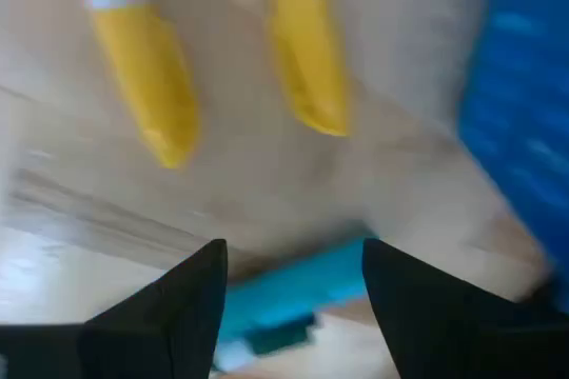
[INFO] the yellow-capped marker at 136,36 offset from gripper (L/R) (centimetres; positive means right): -3.9
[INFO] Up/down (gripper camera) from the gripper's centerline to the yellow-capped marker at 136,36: up
